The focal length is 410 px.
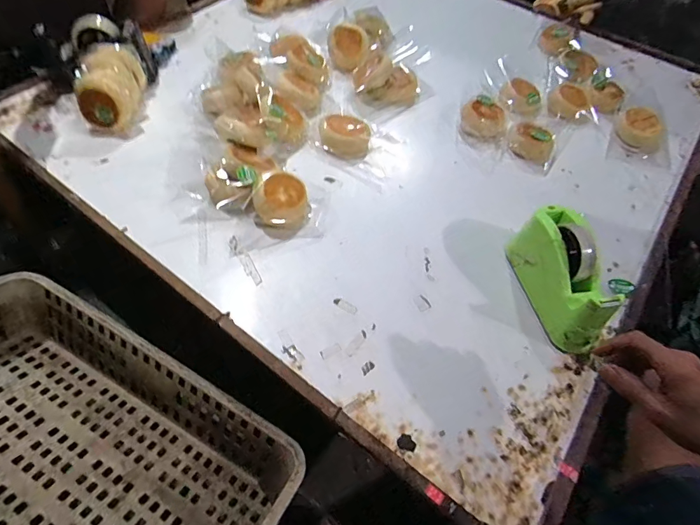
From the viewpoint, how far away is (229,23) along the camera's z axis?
42.16 inches

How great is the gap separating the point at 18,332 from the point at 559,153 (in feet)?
3.53

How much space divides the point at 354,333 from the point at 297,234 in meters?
0.20

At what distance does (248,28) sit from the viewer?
105.9cm

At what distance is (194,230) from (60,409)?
0.38 m

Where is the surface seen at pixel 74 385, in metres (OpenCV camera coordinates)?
(-0.488, 0.218, 0.727)

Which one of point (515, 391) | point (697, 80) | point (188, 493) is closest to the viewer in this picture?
point (515, 391)

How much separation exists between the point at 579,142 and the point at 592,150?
30 mm

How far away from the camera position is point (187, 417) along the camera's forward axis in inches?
27.73

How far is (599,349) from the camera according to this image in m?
0.44

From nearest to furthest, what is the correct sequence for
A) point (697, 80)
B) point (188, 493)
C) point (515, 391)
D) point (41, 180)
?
point (515, 391), point (188, 493), point (41, 180), point (697, 80)

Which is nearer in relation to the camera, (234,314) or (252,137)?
(234,314)

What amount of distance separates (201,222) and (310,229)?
18.2 centimetres

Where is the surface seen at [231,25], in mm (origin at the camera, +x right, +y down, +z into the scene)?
(-307, -617, 1070)

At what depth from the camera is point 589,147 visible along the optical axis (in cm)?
84.7

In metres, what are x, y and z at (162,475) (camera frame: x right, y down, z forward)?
(-0.300, 0.342, 0.657)

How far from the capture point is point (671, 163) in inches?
32.44

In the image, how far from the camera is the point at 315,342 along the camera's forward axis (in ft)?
1.91

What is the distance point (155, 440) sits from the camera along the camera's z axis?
27.26 inches

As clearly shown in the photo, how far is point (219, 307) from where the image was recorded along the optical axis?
597 millimetres

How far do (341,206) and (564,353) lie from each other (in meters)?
0.41

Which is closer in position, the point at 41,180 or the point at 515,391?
the point at 515,391
